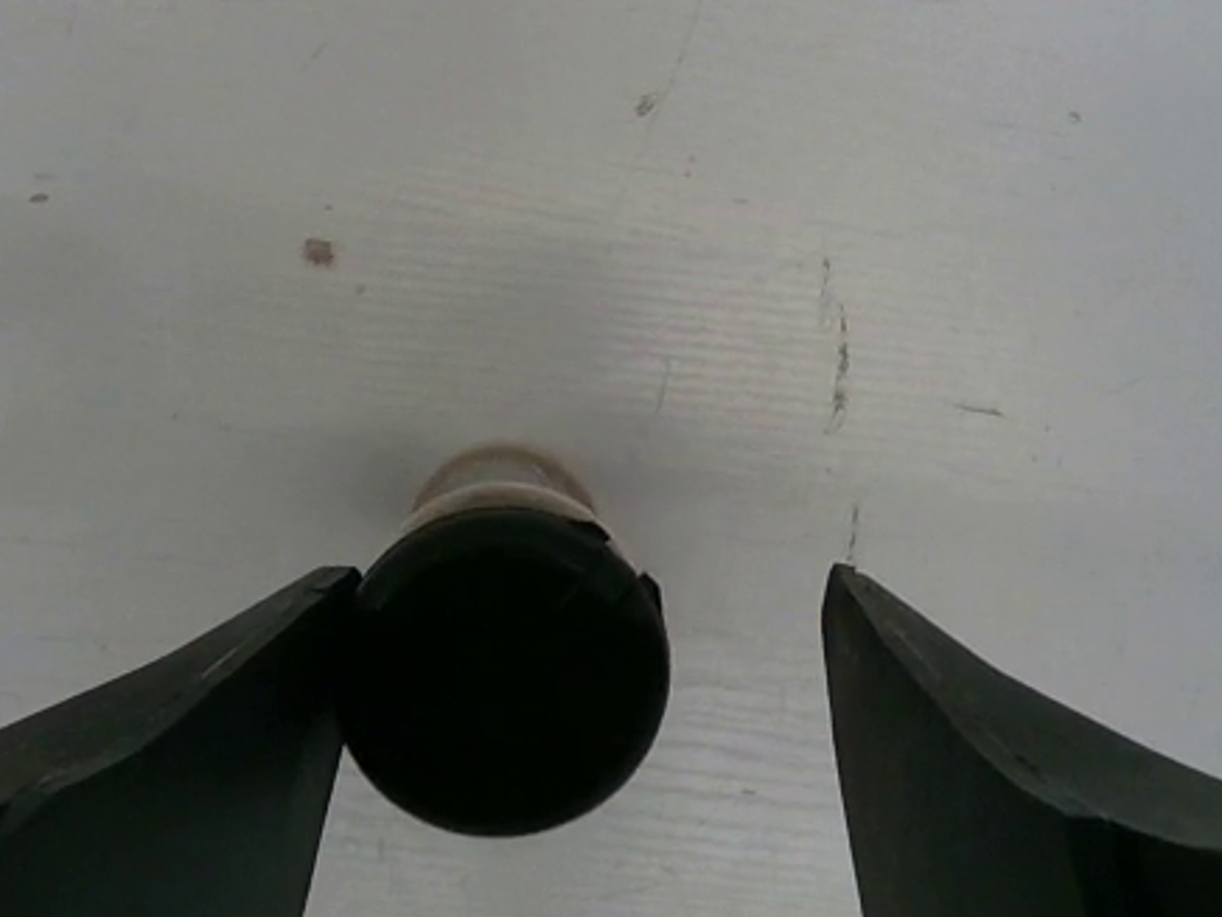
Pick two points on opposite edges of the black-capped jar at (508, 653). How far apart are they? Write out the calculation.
Actual size ≈ 4.0 cm
Endpoints: (374, 566), (649, 745)
Size in pixels = √((649 − 374)² + (745 − 566)²) = 328 px
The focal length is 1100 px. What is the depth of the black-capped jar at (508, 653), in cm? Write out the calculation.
Distance from the camera = focal length × actual size ÷ size in pixels = 1100 × 4.0 ÷ 328 = 13.4 cm
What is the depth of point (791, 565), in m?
0.24
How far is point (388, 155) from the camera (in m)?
0.22
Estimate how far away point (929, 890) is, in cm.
9.7
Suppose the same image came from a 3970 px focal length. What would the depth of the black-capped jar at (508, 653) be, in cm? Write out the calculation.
Distance from the camera = focal length × actual size ÷ size in pixels = 3970 × 4.0 ÷ 328 = 48.4 cm
